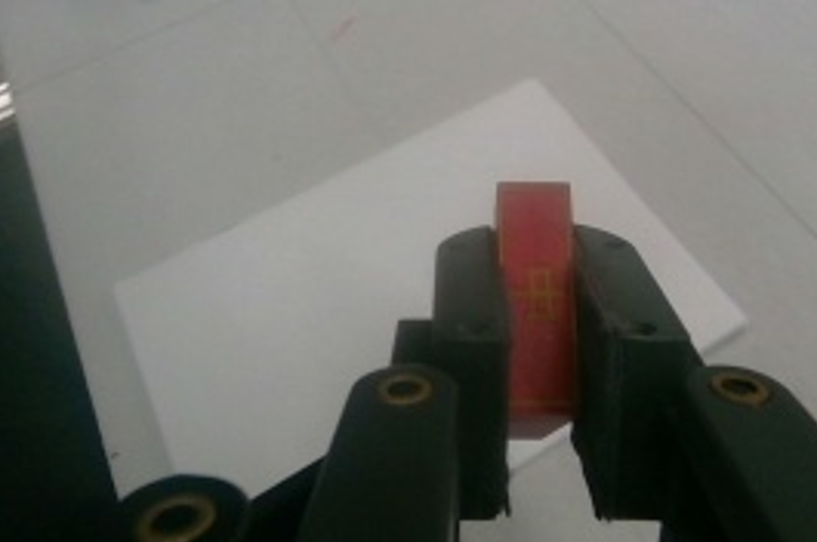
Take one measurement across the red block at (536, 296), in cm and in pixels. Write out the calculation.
Actual span ≈ 3.8 cm
Edge pixels: (536, 183), (536, 435)
Apparent span = 435 - 183 = 252 px
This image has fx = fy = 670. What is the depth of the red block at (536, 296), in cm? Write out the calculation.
Depth = focal length · actual span / apparent span = 670 · 3.8 / 252 = 10.1 cm
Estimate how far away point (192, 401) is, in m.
0.180
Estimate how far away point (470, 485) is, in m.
0.078
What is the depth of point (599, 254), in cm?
9.6
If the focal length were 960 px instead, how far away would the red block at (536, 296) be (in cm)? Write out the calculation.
Depth = focal length · actual span / apparent span = 960 · 3.8 / 252 = 14.5 cm
